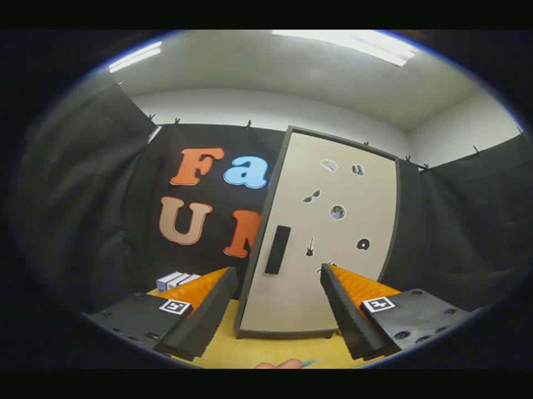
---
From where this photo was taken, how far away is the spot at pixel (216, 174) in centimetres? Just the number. 107.2
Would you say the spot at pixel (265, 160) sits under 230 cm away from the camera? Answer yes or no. Yes.
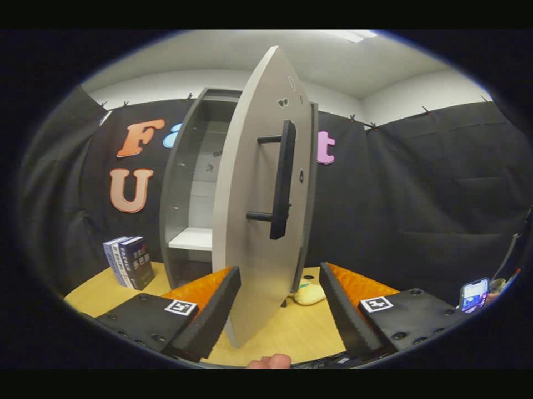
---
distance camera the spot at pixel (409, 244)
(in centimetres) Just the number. 68.2
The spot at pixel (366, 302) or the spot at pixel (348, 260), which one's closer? spot at pixel (366, 302)
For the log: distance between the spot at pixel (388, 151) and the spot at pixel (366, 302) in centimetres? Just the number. 115.6
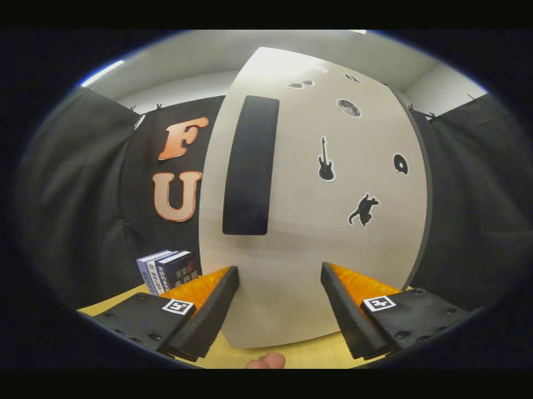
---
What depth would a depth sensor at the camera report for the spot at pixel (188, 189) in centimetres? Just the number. 85.6
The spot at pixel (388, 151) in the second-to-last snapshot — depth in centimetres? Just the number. 89.6
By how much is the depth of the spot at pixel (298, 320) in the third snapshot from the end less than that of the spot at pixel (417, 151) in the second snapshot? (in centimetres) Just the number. 21.0
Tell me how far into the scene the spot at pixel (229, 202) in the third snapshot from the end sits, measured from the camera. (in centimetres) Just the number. 102.8
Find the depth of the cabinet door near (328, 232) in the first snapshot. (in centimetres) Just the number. 53.1
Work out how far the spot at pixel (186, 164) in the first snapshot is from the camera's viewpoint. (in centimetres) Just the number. 109.2
